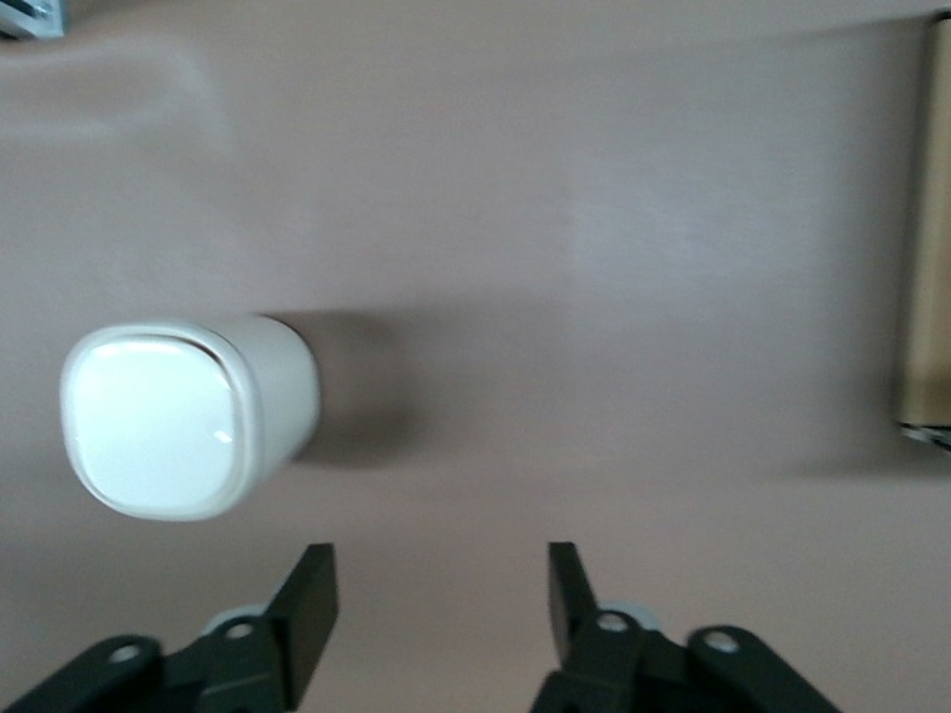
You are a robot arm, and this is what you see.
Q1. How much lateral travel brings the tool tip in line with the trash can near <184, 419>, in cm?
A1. Left 18 centimeters.

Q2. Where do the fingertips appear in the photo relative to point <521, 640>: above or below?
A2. Above.

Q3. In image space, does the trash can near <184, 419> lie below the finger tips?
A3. No.

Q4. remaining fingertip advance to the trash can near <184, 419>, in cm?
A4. 21 centimeters.

